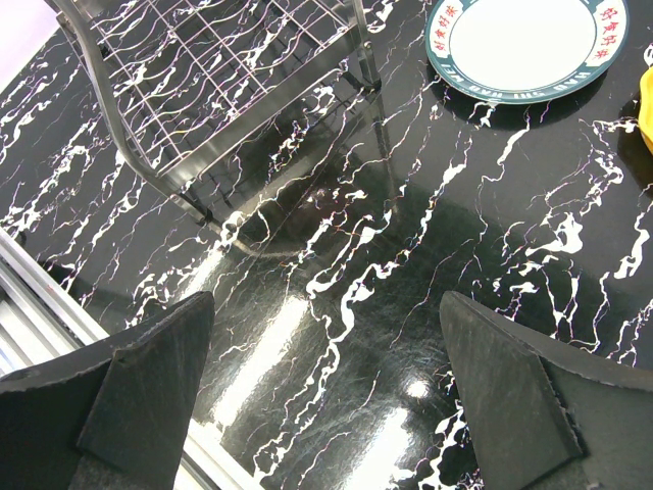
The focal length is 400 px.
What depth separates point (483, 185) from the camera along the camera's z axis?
40.4 cm

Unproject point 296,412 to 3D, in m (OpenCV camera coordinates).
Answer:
(-0.032, 0.155, 0.377)

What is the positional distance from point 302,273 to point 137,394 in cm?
33.3

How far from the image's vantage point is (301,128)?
48.4 centimetres

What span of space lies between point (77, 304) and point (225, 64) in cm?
36.9

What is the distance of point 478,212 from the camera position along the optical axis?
0.396 m

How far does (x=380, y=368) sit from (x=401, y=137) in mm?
249

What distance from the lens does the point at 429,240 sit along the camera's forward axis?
1.311 feet

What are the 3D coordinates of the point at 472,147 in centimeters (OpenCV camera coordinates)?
(15.0, -10.8, 42.1)

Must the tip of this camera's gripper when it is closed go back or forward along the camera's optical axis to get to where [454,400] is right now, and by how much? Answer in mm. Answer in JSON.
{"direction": "forward", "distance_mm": 198}

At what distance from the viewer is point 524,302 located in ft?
1.177

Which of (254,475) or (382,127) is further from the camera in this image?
(382,127)

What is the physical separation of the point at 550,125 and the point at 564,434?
0.416m

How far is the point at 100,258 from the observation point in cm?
49.6

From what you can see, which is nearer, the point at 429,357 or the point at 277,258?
the point at 429,357

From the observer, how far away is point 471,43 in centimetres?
45.3

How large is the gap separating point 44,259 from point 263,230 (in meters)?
0.311

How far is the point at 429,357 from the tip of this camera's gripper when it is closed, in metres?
0.246

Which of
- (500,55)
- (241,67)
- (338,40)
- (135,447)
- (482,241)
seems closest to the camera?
(135,447)

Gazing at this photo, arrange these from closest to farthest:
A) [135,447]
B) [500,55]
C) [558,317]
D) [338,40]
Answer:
1. [135,447]
2. [558,317]
3. [338,40]
4. [500,55]

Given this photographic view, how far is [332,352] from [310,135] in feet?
0.833

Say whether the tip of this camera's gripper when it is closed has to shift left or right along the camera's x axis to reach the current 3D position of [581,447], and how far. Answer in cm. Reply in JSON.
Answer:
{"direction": "right", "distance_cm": 4.4}

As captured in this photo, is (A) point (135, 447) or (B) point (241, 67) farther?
(B) point (241, 67)

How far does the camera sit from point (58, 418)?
64 mm

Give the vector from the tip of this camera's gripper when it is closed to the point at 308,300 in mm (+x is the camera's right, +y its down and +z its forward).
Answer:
(-21, 33, 261)

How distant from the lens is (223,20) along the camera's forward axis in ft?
1.906

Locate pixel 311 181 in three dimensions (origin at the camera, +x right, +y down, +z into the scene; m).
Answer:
(-0.021, -0.078, 0.456)
